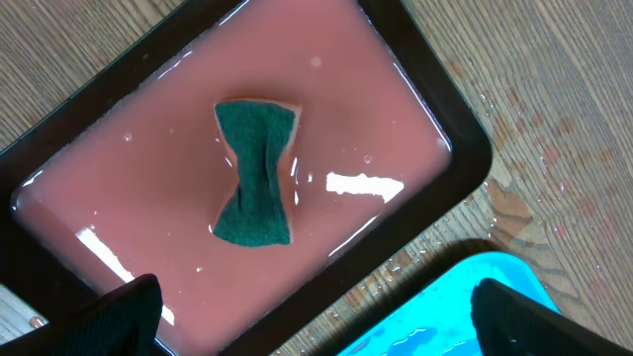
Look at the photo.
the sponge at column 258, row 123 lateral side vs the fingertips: left
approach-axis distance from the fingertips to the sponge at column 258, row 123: 11.0 centimeters
